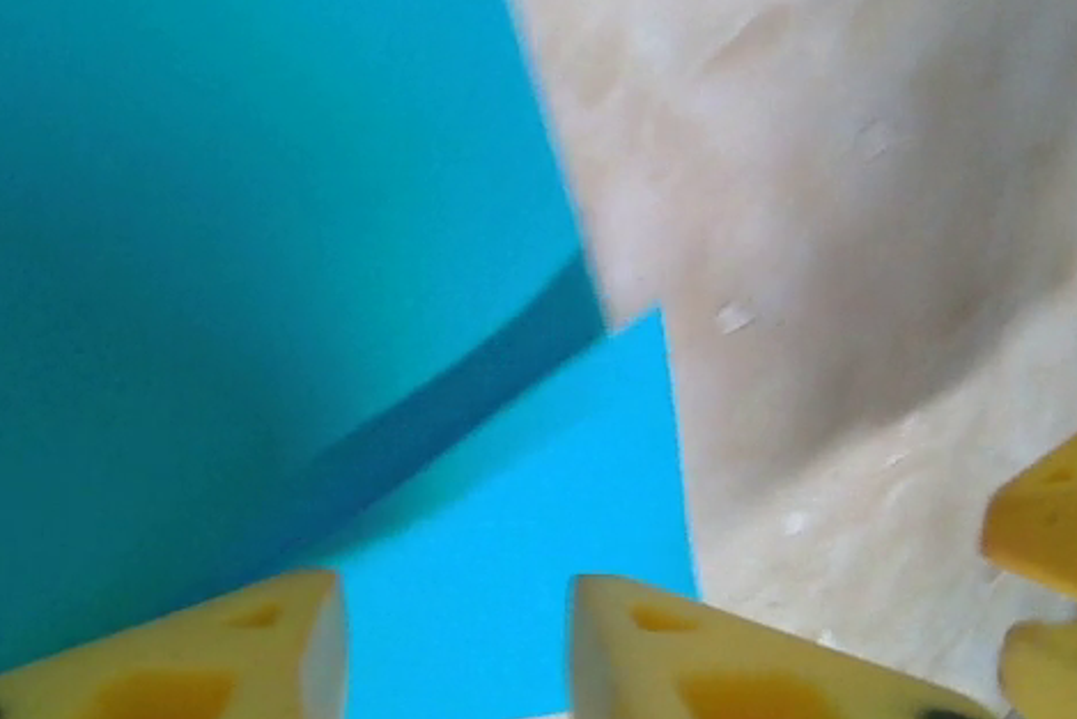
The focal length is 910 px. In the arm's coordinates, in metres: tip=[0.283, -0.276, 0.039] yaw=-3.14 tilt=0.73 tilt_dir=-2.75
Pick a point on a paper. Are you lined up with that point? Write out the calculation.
Paper: pixel (120, 143)
Spot straight below the gripper: (332, 534)
Offset right in the picture ≈ -0.023 m
Offset up in the picture ≈ 0.048 m
Picture right, in the arm's axes = (cos(yaw), sin(yaw)) = (cos(-3.14), sin(-3.14)) = (-1.000, -0.002)
Picture up, in the arm's axes = (-sin(yaw), cos(yaw)) = (0.002, -1.000)
Move = offset right * picture right + offset up * picture up = -0.023 * (-1.000, -0.002) + 0.048 * (0.002, -1.000) = (0.023, -0.048) m
New position = tip + move = (0.283, -0.276) + (0.023, -0.048) = (0.306, -0.324) m
Distance to move = sqrt(0.023^2 + (-0.048)^2) = 0.053 m
Lined up (within 0.02 m)? 0.053 >= 0.02, so no
